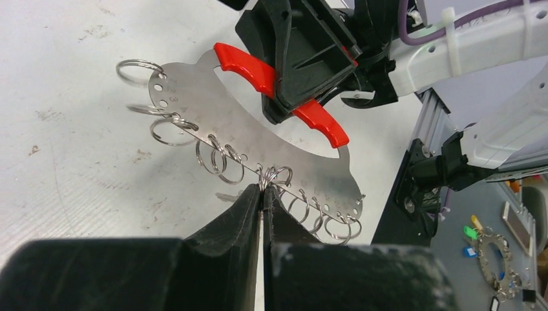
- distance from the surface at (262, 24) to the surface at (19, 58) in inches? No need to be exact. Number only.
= 10
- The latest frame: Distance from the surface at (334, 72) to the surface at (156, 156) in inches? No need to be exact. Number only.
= 9
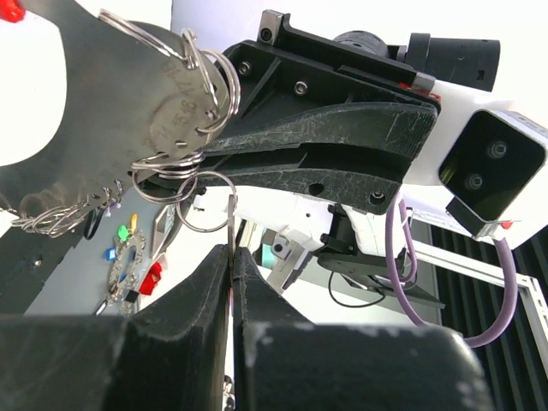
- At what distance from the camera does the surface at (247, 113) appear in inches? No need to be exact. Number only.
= 6
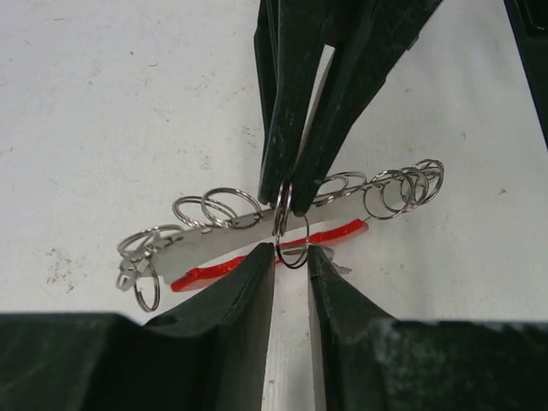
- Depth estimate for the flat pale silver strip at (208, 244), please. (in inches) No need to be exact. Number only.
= 6
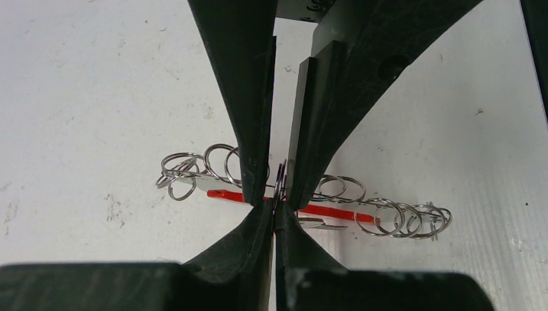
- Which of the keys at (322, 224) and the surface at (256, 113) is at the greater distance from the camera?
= keys at (322, 224)
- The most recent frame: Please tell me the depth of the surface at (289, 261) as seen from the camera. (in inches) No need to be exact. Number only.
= 3
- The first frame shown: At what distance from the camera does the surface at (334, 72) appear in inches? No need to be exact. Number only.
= 9
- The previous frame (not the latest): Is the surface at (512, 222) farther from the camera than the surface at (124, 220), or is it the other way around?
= surface at (124, 220)
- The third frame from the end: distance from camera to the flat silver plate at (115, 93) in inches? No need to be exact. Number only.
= 4
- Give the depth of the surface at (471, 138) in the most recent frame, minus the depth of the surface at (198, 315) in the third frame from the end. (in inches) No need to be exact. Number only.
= 6
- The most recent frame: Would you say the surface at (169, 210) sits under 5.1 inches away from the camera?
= nope
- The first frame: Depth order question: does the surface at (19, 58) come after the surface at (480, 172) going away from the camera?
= nope
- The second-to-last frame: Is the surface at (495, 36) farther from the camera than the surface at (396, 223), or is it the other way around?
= surface at (495, 36)
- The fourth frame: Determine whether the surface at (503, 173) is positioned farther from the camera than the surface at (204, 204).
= nope
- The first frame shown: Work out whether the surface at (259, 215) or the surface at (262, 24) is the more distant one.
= surface at (262, 24)
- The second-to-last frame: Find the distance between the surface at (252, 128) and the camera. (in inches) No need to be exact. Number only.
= 12
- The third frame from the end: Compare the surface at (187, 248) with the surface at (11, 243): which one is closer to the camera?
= surface at (11, 243)
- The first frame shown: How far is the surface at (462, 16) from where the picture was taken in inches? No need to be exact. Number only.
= 11
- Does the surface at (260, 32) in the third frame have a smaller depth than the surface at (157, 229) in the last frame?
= yep
